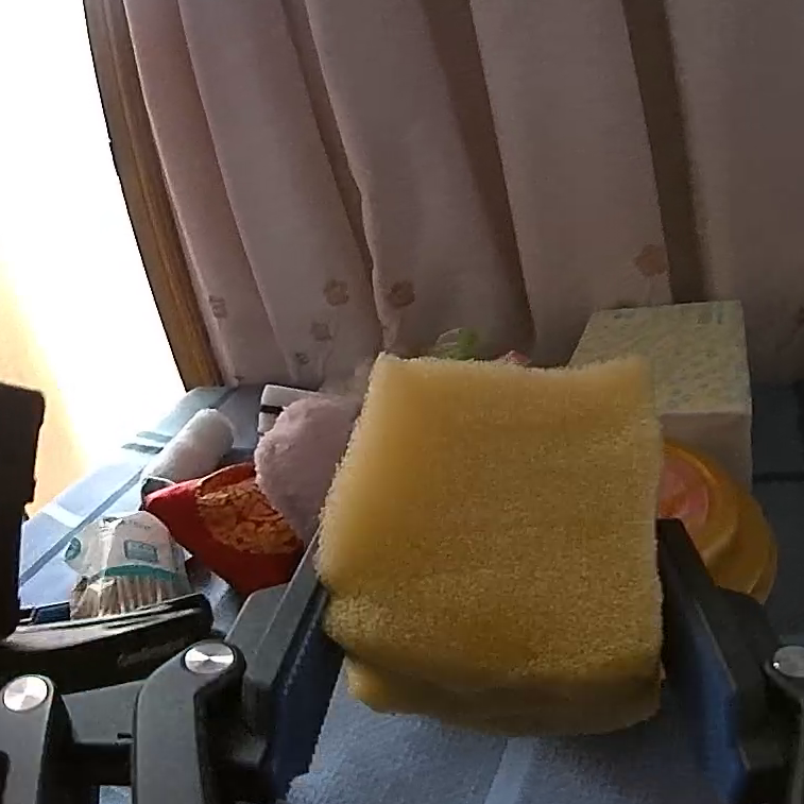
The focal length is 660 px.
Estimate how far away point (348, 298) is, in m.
0.448
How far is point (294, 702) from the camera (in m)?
0.075
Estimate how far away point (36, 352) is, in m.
1.074
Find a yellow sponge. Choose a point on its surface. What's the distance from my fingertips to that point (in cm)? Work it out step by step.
Where the fingertips would meet: pixel (504, 543), depth ≈ 12.9 cm
Yellow sponge: pixel (492, 536), depth ≈ 9.9 cm
Forward = object depth - fingertip depth = 9.9 - 12.9 = -3.0 cm
Right of the fingertips ≈ -0.2 cm
Down from the fingertips ≈ -1.0 cm
Total distance = √(forward² + right² + down²) = √((-3.0)² + (-0.2)² + (-1.0)²) = 3.2 cm
